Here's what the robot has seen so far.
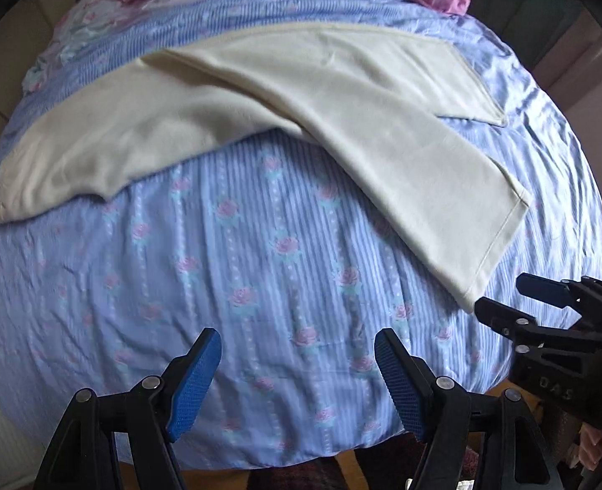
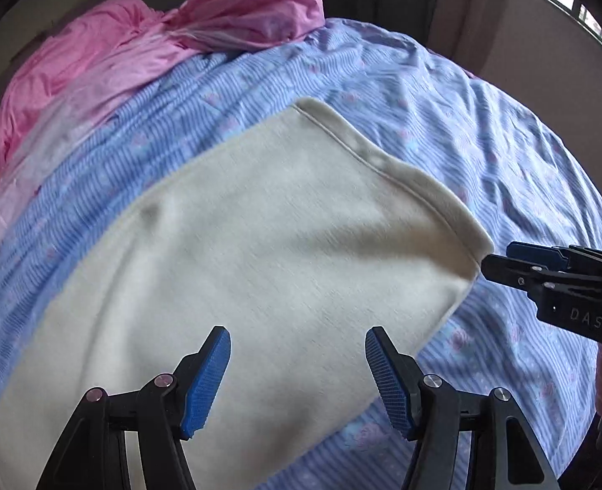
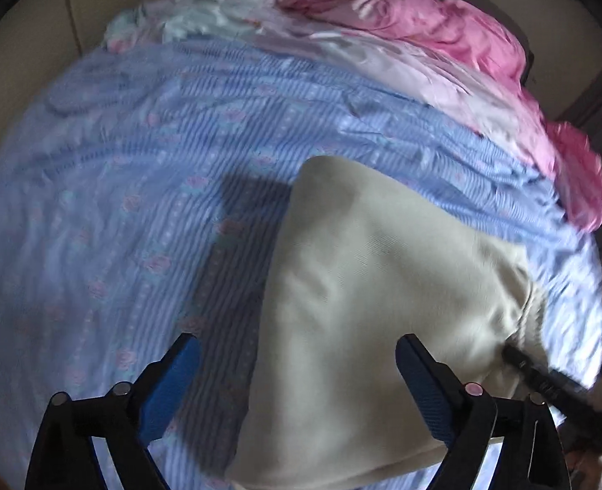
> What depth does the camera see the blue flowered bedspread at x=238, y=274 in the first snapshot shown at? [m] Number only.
0.236
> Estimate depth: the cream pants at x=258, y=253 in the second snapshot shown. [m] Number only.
0.191
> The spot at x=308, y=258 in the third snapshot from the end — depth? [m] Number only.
0.244
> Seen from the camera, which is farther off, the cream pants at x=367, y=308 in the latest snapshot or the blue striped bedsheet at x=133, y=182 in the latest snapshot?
blue striped bedsheet
